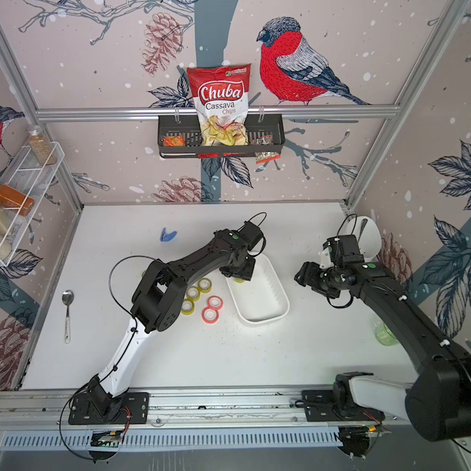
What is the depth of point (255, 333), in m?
0.871
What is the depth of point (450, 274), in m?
0.781
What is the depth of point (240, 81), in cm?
81.3
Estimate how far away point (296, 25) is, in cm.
79.0
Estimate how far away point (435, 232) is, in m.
0.827
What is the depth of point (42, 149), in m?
0.865
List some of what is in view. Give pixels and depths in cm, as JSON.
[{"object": "glass spice jar", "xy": [45, 156], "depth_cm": 86.7}, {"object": "white wire shelf", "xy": [10, 221], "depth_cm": 68.5}, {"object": "white storage box", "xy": [263, 298], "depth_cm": 94.1}, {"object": "blue tape cutter", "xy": [165, 237], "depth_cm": 109.5}, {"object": "orange sauce bottle", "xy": [14, 201], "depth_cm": 72.6}, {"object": "metal spoon", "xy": [68, 295], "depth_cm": 94.3}]
